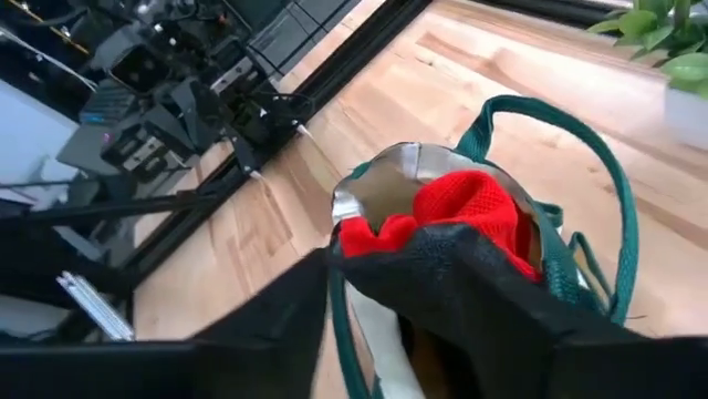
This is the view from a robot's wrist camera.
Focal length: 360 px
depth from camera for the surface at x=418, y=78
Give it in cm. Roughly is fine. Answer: The surface at x=418, y=78 sits about 51cm away.
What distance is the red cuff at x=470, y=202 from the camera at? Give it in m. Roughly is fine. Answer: About 0.16m from the camera.
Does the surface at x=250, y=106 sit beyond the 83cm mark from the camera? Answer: no
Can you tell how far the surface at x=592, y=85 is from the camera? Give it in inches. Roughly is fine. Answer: Its depth is about 14in.
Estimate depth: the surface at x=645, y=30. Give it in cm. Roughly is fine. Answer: The surface at x=645, y=30 sits about 21cm away.
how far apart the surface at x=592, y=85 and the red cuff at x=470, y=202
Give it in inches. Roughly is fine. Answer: Close to 12in.
